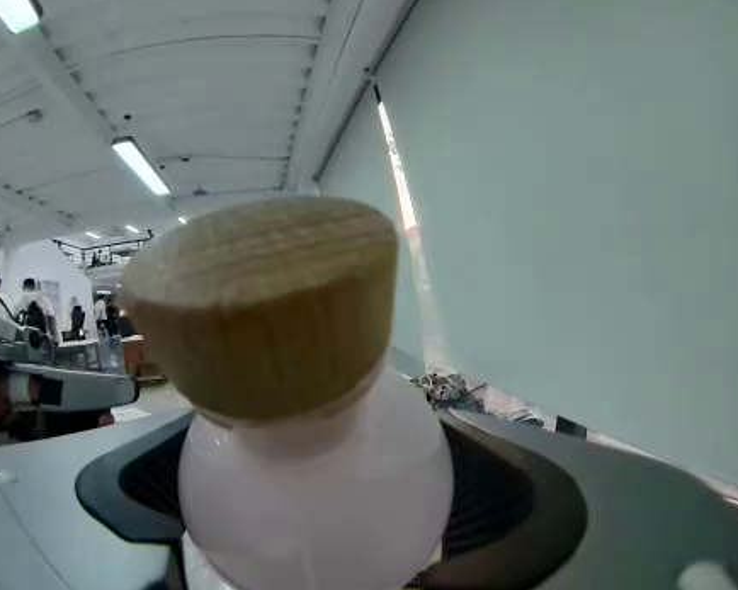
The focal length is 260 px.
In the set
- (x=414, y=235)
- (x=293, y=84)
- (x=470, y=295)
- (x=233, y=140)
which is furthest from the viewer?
(x=233, y=140)

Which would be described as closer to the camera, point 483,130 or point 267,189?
point 483,130

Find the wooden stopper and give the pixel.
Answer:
[264,306]

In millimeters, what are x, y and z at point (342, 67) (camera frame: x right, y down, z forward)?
(-109, -1545, 1391)

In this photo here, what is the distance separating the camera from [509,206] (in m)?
0.88

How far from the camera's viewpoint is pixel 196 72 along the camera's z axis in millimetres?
1247

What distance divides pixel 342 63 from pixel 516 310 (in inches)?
70.56

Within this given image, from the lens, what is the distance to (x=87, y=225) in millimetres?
2570

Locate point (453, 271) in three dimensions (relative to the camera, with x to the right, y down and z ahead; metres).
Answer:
(0.406, -0.112, 1.238)

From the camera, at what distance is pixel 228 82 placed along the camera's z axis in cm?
147.2

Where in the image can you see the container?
[315, 488]

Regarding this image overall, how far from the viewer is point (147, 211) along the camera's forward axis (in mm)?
3017

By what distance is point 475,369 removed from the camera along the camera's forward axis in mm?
1192

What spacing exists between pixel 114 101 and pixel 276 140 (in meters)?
1.69

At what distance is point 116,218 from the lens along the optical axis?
2.80 meters

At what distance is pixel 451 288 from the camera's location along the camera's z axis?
4.165 feet

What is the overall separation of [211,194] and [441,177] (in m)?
3.63

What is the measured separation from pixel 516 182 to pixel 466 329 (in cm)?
66.6

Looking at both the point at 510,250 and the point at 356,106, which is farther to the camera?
the point at 356,106
